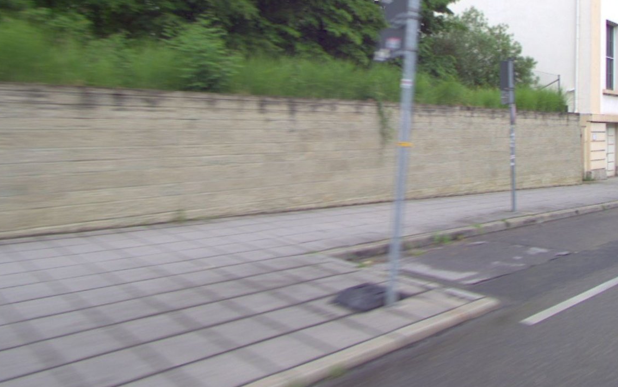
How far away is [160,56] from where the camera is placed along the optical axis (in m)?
9.04

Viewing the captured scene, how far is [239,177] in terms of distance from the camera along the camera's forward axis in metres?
9.77

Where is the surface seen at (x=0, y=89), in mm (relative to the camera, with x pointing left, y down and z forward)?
(4044, -1326, 7279)

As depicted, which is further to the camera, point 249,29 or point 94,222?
point 249,29

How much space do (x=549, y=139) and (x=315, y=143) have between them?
1064 centimetres

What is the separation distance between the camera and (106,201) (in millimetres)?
8236

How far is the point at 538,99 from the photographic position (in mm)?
18062

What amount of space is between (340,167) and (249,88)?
2.51 m

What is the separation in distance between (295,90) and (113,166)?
4.22 m

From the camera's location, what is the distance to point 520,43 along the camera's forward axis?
23.6 meters

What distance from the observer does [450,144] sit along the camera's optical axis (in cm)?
1401

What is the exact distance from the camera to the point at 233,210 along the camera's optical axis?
9683 mm

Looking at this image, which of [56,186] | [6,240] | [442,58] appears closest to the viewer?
[6,240]

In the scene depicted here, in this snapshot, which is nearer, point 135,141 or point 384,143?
point 135,141

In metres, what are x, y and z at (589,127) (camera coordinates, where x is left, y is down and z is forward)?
(-11.66, -2.61, 21.62)

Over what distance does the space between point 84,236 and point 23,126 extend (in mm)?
1635

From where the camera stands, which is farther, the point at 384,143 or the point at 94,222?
the point at 384,143

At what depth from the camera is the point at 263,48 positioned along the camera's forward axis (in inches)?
502

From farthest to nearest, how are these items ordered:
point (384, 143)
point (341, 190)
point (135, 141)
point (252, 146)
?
point (384, 143) → point (341, 190) → point (252, 146) → point (135, 141)

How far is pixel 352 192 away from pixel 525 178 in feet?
25.7

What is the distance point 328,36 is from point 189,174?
7.49 meters

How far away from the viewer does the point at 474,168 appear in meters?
14.8

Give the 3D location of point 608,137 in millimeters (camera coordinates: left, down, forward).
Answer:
(-12983, -2332, 22566)
